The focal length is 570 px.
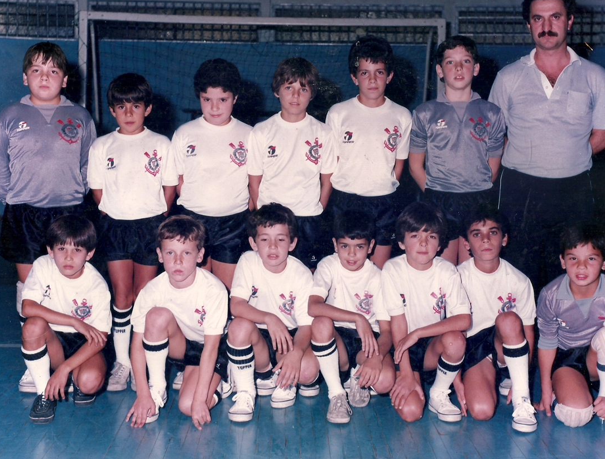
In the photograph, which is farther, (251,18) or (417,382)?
(251,18)

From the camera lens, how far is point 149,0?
8396mm

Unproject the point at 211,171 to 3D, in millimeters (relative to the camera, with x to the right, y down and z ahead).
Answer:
(-524, -338, 3314)

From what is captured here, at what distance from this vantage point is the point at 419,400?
9.23ft

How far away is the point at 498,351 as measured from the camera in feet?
10.1

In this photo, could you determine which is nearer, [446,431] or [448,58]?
[446,431]

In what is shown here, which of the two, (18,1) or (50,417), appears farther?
(18,1)

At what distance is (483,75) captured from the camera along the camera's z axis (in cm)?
751

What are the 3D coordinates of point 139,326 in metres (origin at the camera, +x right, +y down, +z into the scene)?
(-0.81, 0.48, 2.84)

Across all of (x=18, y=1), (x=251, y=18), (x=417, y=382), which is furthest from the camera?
(x=18, y=1)

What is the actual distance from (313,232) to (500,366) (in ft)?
4.23

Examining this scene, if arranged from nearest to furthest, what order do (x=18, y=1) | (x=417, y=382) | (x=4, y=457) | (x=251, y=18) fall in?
(x=4, y=457), (x=417, y=382), (x=251, y=18), (x=18, y=1)

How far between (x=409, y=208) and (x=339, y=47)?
5.09 metres

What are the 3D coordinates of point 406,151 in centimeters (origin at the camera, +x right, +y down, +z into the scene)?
(64, -48, 349)

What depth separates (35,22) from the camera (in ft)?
27.0

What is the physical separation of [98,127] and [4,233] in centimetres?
206

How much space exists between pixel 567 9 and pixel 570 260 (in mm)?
1397

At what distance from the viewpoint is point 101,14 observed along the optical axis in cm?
447

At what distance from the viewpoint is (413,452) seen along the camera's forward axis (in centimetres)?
249

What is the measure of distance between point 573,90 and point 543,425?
1807mm

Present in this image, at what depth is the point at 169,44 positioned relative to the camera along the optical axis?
25.0ft

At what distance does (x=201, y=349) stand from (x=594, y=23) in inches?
310

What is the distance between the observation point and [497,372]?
125 inches
